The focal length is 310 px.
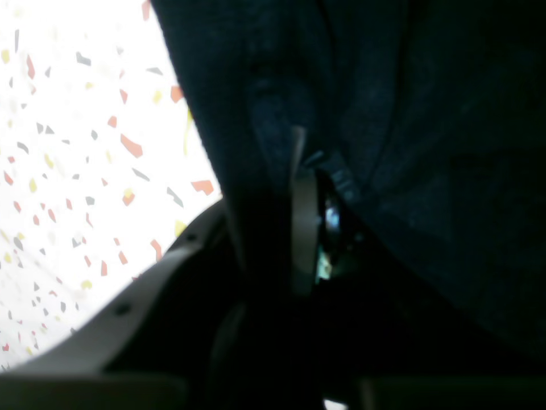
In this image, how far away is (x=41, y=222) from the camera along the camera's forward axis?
0.821 ft

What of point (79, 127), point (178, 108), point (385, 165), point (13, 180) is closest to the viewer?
point (385, 165)

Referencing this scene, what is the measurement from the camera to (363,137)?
0.114m

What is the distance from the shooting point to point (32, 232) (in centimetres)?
26.0

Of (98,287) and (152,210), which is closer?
(152,210)

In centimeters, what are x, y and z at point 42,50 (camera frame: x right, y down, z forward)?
(-14.7, -9.9, 20.0)

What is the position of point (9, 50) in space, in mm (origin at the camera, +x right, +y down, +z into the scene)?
(-181, -106, 215)

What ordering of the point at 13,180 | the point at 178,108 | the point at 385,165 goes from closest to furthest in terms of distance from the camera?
1. the point at 385,165
2. the point at 178,108
3. the point at 13,180

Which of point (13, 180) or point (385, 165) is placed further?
point (13, 180)

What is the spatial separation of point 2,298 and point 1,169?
5.95 inches

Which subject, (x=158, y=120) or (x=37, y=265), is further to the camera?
(x=37, y=265)

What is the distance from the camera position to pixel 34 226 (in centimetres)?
25.6

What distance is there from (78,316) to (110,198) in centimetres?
13.2

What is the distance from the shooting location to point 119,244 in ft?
0.699

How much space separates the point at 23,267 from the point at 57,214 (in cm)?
9.4

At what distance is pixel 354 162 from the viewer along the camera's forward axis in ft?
0.379

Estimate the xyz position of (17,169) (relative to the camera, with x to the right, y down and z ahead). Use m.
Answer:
(-0.200, -0.028, 0.245)

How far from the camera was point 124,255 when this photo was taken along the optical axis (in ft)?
0.701

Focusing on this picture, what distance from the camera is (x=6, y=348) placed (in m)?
0.349

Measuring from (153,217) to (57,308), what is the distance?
0.561 ft

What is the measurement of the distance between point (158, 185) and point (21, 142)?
0.450ft

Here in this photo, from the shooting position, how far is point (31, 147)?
230 millimetres

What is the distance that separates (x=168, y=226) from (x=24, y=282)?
208 millimetres
